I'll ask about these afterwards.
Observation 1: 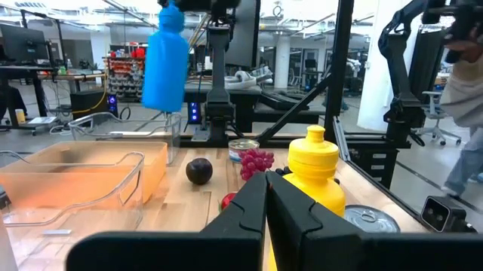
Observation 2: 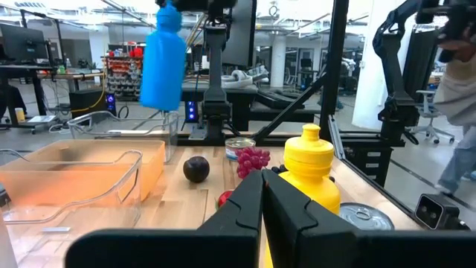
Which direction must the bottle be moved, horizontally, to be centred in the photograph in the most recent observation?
right
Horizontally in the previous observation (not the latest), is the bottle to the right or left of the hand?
left
